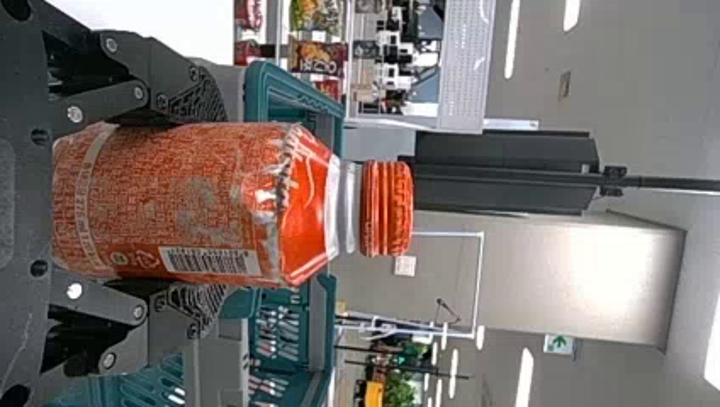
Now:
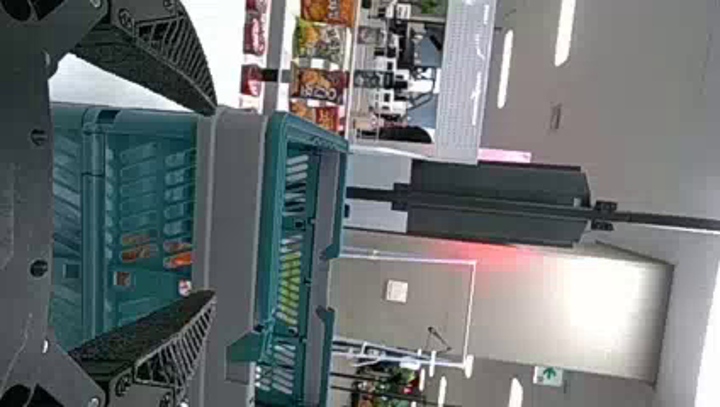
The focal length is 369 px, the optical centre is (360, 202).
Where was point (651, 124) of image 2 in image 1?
[664, 87]
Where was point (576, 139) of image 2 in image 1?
[586, 107]
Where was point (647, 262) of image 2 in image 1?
[658, 228]
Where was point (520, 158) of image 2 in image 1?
[527, 126]
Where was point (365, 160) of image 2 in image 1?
[368, 133]
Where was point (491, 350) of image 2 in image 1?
[500, 320]
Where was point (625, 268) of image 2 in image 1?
[635, 235]
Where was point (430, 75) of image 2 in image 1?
[435, 48]
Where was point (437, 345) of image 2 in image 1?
[446, 316]
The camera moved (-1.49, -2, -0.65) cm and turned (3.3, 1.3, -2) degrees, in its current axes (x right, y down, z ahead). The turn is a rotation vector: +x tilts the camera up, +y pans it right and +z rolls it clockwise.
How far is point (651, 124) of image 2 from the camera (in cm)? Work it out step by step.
In image 1: (664, 87)
Lens distortion: small
Without the rotation = (664, 87) rotated by (-3.3, -1.3, 2) degrees = (649, 122)
Parallax in x = 649 − 651 = -2 px, too small to triangulate
Depth ≈ 249.9 cm
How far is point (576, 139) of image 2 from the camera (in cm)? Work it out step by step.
In image 1: (586, 107)
Lens distortion: small
Without the rotation = (586, 107) rotated by (-3.3, -1.3, 2) degrees = (575, 138)
Parallax in x = 575 − 576 = -1 px, too small to triangulate
Depth ≈ 344.3 cm
